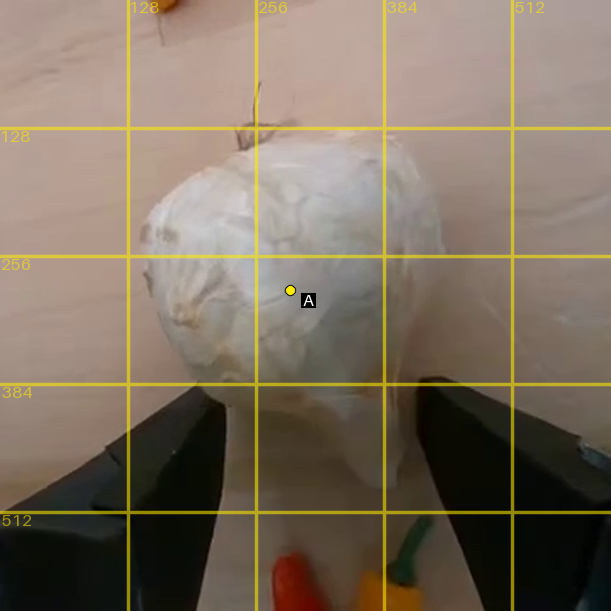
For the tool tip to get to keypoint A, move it 1 centimeter to the left, 3 centimeters up and 3 centimeters back.
